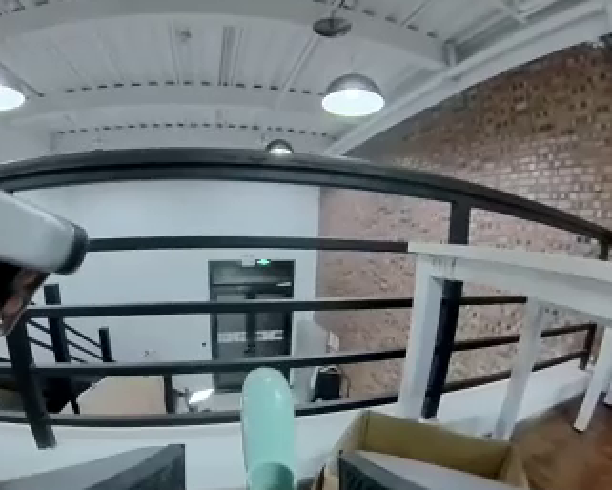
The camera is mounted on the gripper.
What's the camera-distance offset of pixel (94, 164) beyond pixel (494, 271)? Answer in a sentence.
Measured from the camera, pixel (94, 164) sits behind pixel (494, 271) by 9.1 cm.
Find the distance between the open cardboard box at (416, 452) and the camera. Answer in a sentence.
Seen from the camera, the open cardboard box at (416, 452) lies at a depth of 60.0 cm.
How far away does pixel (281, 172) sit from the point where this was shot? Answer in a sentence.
Along the camera's viewing axis, pixel (281, 172) is 70.2 cm out.
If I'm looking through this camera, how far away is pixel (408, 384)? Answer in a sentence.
Relative to the camera, pixel (408, 384) sits at a depth of 67.1 cm.
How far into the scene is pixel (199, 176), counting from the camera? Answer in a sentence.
From the viewpoint of this photo, pixel (199, 176) is 65.6 cm away.
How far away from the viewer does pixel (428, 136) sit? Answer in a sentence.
From the lens, pixel (428, 136) is about 301.5 cm away.
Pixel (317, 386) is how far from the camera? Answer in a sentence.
Pixel (317, 386) appears at a camera distance of 382.7 cm.
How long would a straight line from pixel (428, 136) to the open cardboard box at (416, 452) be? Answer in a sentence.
The distance from pixel (428, 136) to the open cardboard box at (416, 452) is 309.6 cm.
